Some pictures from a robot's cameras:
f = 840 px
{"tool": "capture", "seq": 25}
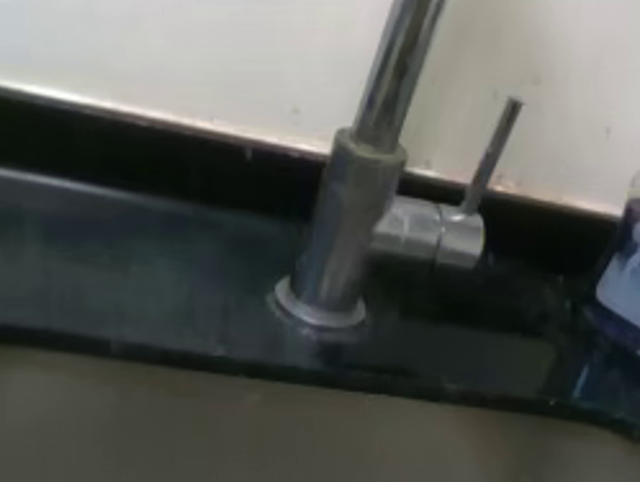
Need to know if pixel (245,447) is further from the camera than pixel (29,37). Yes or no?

no

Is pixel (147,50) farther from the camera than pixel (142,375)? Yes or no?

yes

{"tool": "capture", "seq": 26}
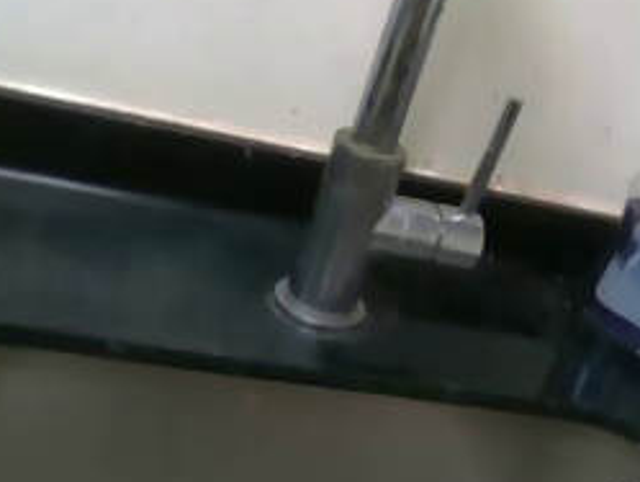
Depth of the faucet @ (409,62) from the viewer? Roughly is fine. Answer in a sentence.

Looking through the camera, the faucet @ (409,62) is about 376 mm away.

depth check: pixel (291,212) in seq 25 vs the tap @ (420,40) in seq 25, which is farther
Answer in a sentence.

Comparing the tap @ (420,40) in seq 25 and pixel (291,212) in seq 25, the more distant object is pixel (291,212) in seq 25.

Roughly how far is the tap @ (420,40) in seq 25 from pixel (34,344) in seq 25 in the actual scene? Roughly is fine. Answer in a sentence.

distance from the tap @ (420,40) in seq 25 to pixel (34,344) in seq 25 is roughly 210 mm

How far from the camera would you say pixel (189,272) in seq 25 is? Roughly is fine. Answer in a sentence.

Pixel (189,272) in seq 25 is at a depth of 429 mm.

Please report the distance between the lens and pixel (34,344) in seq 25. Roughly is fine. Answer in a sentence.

Along the camera's viewing axis, pixel (34,344) in seq 25 is 351 mm out.

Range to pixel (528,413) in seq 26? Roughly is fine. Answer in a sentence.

Pixel (528,413) in seq 26 lies at roughly 403 mm from the camera.

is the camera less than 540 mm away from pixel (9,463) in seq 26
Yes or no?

yes

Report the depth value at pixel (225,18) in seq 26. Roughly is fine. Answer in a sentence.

The camera's distance to pixel (225,18) in seq 26 comes out to 462 mm.

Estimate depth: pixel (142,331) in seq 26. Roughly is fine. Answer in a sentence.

The distance between the lens and pixel (142,331) in seq 26 is 376 mm.

